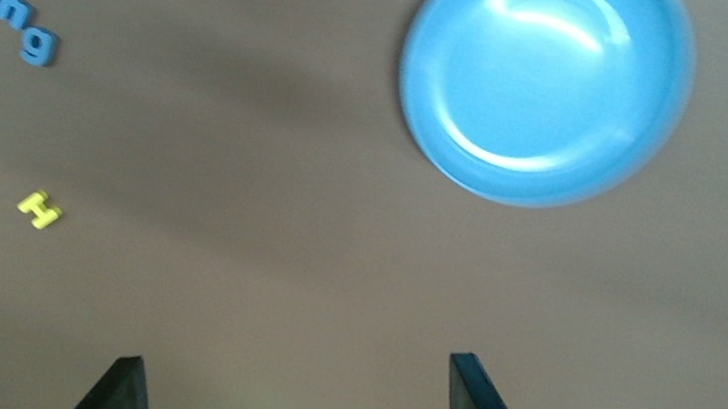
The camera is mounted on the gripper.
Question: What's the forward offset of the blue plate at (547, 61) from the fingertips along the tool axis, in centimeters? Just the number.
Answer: 23

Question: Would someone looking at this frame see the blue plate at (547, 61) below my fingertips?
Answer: no

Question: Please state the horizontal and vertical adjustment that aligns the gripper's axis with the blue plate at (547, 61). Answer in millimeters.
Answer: 173 to the right, 117 up

